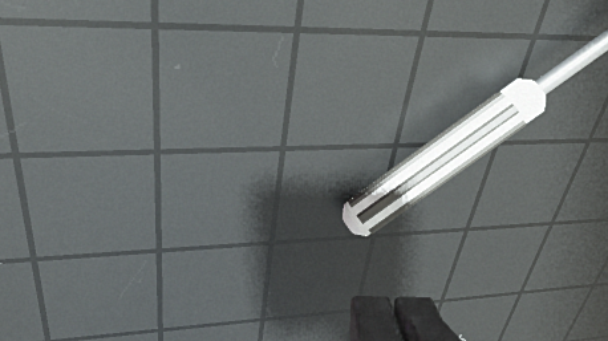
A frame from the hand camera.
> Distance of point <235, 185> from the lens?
about 0.176 m
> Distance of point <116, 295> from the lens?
about 0.189 m
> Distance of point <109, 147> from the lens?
about 0.158 m
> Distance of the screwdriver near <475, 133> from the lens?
about 0.174 m
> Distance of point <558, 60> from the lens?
about 0.181 m
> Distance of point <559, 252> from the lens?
about 0.237 m
